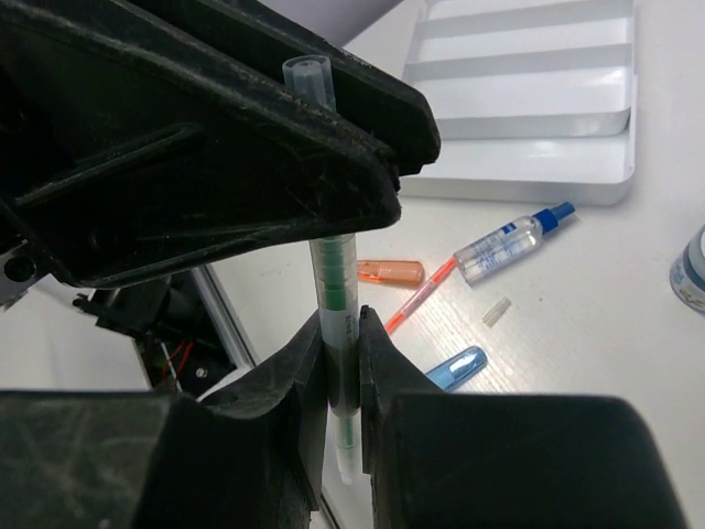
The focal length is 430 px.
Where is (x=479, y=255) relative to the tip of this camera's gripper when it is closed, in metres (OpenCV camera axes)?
(0.124, -0.025, 0.287)

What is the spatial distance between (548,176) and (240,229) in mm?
452

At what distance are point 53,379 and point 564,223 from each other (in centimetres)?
68.3

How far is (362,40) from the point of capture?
2.208ft

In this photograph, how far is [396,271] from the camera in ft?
1.555

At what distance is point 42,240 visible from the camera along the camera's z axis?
0.094 m

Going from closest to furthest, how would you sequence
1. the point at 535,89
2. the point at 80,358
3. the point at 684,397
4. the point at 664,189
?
the point at 684,397, the point at 664,189, the point at 535,89, the point at 80,358

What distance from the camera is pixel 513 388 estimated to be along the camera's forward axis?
397mm

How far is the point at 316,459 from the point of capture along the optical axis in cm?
11.0

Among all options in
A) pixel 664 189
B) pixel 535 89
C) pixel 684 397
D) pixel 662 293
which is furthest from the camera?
pixel 535 89

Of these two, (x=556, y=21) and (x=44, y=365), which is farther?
(x=44, y=365)

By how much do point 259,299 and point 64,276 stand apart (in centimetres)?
44.0

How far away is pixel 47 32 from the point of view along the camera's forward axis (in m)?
0.072

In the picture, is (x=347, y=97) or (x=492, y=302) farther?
(x=492, y=302)

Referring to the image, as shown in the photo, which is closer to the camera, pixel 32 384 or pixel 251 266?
pixel 251 266

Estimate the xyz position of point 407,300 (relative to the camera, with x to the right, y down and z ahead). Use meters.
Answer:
(0.048, 0.042, 0.467)

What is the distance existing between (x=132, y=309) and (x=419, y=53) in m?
0.493

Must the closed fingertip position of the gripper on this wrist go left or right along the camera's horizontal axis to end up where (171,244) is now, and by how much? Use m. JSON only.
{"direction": "left", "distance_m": 0.038}

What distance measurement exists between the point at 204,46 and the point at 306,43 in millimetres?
20

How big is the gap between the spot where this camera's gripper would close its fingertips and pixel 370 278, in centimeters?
33.7

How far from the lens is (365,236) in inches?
20.49

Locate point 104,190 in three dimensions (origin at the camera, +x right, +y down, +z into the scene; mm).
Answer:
(-57, -16, 95)

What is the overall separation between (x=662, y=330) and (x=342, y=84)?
1.340 ft

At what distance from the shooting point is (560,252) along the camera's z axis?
0.434m

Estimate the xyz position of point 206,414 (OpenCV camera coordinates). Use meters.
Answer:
(-0.015, 0.015, 0.041)

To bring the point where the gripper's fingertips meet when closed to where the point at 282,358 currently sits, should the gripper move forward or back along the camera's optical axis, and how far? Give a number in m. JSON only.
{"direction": "back", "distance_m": 0.052}

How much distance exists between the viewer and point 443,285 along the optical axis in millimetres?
462
